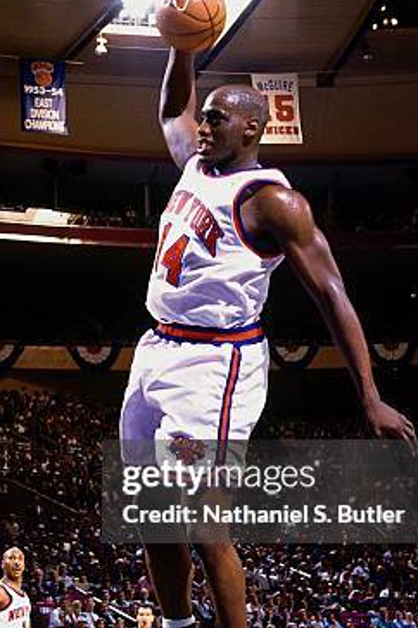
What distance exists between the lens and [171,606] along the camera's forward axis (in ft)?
13.8

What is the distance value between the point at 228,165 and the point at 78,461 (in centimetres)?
2263

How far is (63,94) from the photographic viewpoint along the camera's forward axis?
2714cm

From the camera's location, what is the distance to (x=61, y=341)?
2973cm

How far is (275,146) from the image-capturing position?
2795 cm

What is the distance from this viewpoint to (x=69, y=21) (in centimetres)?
2545

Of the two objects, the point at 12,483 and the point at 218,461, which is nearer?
the point at 218,461

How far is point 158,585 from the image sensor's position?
4.16 m

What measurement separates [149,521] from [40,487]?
21417 mm

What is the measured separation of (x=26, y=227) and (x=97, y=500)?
548cm

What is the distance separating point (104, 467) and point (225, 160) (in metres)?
20.9

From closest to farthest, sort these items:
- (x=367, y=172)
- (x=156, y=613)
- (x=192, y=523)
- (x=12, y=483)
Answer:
(x=192, y=523) → (x=156, y=613) → (x=12, y=483) → (x=367, y=172)

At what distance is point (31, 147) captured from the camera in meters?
27.5

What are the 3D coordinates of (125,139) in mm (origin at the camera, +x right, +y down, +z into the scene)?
(-1647, -3429, 28117)

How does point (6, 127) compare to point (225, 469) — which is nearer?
point (225, 469)

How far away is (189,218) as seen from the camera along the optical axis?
13.4ft

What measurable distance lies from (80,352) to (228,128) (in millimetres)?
25570

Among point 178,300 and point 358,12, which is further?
point 358,12

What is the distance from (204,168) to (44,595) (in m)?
16.0

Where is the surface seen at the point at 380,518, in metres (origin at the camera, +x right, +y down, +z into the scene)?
(3.28, 3.89, 27.36)

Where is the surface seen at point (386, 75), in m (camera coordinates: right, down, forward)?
(3.54, -4.77, 28.74)

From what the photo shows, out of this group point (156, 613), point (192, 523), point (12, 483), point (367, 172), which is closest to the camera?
point (192, 523)

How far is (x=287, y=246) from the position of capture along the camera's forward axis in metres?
3.92
